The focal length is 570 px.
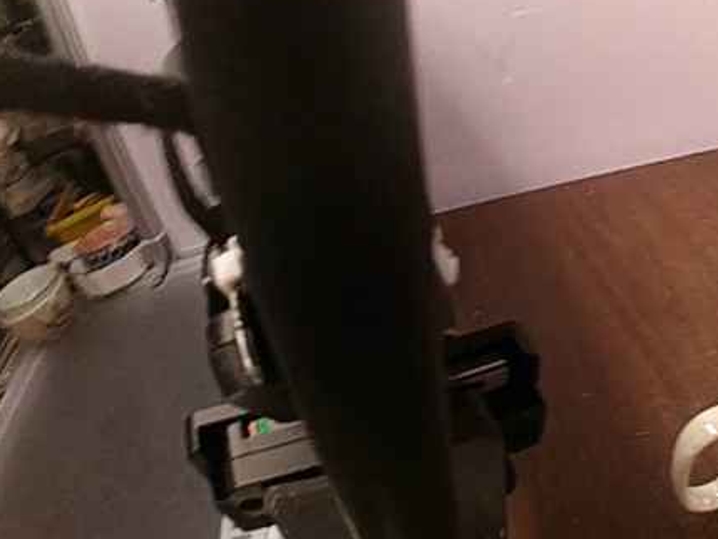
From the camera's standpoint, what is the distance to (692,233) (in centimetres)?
52.0

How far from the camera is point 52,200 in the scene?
1.164 metres

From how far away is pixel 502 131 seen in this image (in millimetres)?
689

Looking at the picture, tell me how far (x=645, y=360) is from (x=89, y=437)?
0.534 m

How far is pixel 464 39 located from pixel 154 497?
58.5cm

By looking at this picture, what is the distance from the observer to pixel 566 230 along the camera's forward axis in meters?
0.591

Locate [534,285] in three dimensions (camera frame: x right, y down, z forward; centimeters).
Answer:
(17.0, 1.6, 53.3)

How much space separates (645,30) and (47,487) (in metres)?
0.859

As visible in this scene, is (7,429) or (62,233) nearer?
(7,429)

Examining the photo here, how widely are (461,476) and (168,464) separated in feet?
1.361

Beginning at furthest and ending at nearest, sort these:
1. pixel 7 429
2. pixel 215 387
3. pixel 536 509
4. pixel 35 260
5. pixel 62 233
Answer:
pixel 62 233 > pixel 35 260 > pixel 7 429 > pixel 215 387 > pixel 536 509

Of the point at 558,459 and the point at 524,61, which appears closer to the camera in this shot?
the point at 558,459

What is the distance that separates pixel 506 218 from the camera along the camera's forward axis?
641mm

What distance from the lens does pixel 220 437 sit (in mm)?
147

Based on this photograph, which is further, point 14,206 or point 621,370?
point 14,206

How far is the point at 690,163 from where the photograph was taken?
24.78 inches

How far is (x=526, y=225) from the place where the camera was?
621mm

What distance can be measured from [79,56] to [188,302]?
0.340 meters

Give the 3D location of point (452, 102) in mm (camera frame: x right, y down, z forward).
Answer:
(112, -205, 671)

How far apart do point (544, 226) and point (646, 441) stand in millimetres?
305

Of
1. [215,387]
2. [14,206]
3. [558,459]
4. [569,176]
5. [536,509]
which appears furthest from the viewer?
[14,206]

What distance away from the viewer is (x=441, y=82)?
65.7cm

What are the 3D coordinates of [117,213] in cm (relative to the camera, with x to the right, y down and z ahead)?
(-37.2, -8.5, 82.2)
